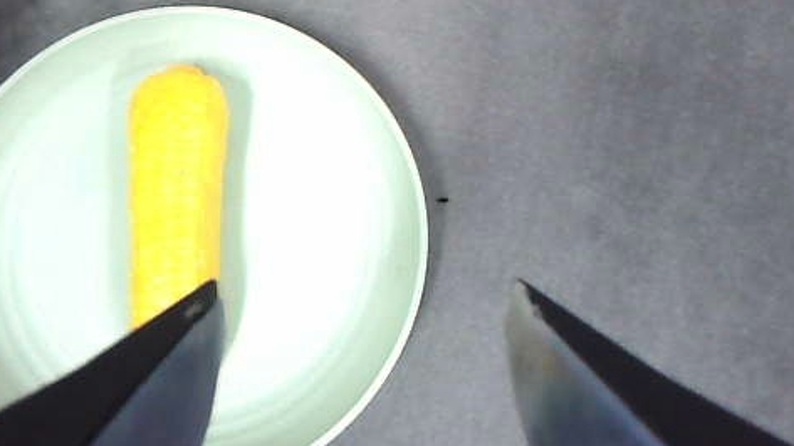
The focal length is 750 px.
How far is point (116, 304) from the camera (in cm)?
32.5
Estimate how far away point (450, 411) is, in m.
0.328
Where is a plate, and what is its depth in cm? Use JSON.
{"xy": [326, 222], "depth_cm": 33.6}
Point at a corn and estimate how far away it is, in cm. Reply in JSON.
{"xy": [177, 106], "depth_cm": 30.7}
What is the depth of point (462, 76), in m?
0.360
